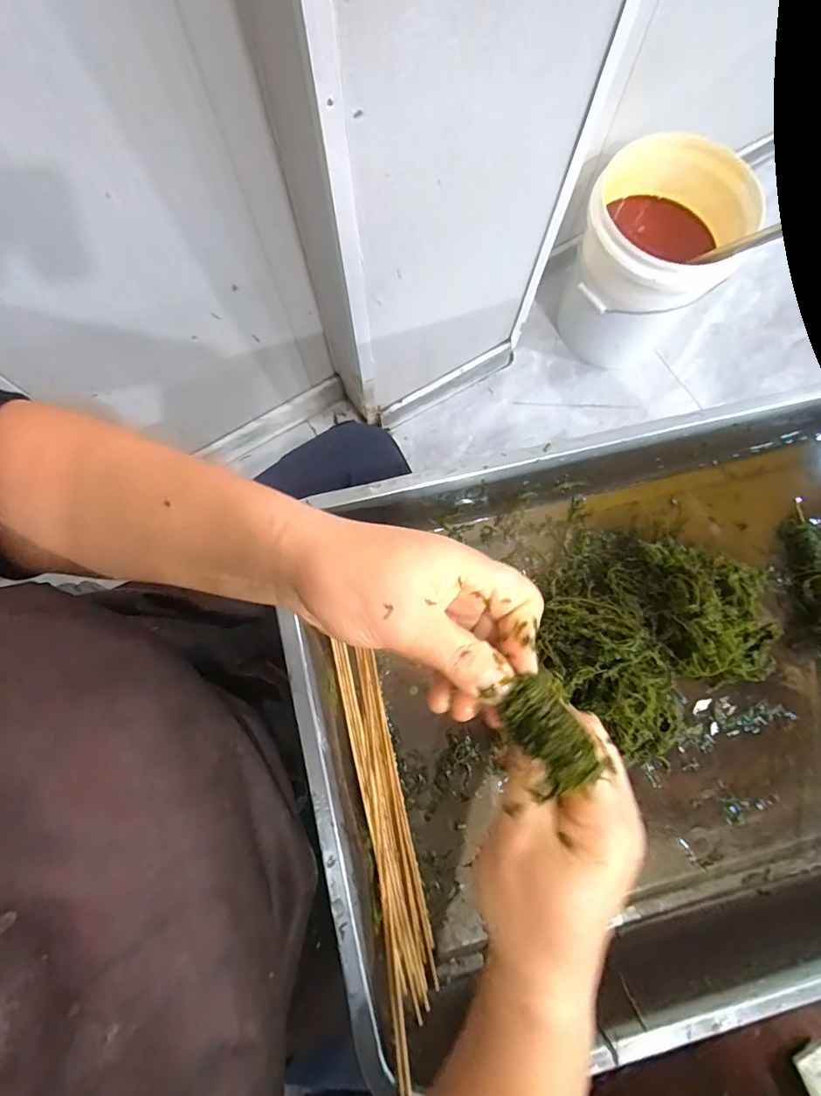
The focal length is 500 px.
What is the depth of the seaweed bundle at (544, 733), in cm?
22.2
